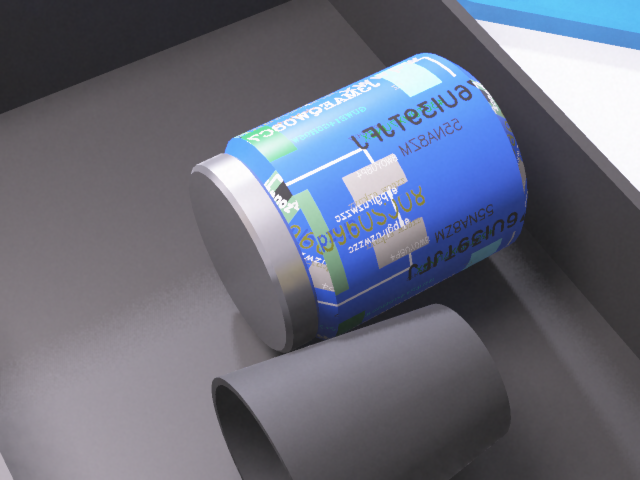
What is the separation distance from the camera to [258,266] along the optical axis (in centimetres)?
42.9

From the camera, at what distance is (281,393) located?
386 mm

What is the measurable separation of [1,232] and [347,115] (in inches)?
6.87

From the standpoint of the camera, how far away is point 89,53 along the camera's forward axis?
1.832ft

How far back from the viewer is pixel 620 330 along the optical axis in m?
0.491

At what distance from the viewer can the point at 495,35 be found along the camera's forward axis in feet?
1.978

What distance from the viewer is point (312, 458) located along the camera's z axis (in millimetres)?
375

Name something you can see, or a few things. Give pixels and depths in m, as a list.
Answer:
- cup (367,404): 0.388 m

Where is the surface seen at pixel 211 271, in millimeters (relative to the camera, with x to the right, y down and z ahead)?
(-48, 14, 507)

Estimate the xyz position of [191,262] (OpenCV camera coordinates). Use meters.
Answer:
(-0.057, 0.010, 0.509)

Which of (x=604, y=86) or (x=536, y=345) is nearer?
(x=536, y=345)

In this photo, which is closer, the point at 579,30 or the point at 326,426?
the point at 326,426

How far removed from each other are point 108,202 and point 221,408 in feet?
0.453

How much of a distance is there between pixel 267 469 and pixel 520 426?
105 mm

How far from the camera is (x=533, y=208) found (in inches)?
20.18

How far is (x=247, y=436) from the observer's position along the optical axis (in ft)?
1.450

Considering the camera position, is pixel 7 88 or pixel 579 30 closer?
pixel 7 88

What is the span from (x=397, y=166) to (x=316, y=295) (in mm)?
57
